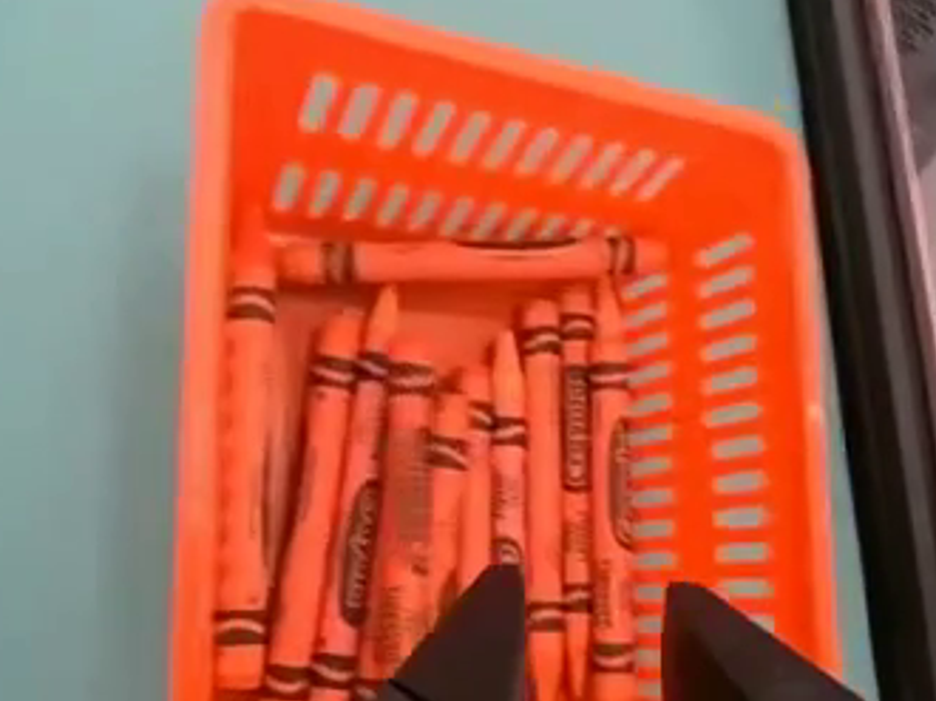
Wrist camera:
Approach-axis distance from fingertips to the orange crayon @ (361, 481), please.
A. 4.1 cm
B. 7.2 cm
B
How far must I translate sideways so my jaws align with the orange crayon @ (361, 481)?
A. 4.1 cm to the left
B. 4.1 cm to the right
A
